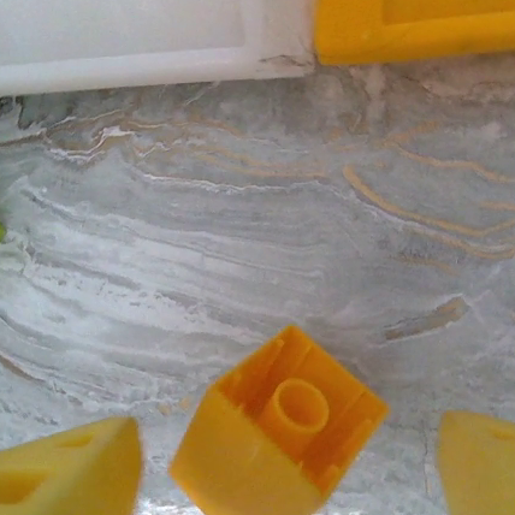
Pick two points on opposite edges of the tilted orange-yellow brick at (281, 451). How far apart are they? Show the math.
Real size ≈ 3.1 cm
Edges: (208, 388), (331, 493)
Size in the image = sqrt((331 - 208)^2 + (493 - 388)^2) = 162 px
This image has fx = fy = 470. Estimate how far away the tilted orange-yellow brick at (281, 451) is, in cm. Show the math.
Distance from the camera = focal length * real size / size in the image = 470 * 3.1 / 162 = 9.0 cm
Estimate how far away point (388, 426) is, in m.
0.133
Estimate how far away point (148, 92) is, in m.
0.153
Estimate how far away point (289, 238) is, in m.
0.142
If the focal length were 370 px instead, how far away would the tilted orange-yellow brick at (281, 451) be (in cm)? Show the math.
Distance from the camera = focal length * real size / size in the image = 370 * 3.1 / 162 = 7.1 cm
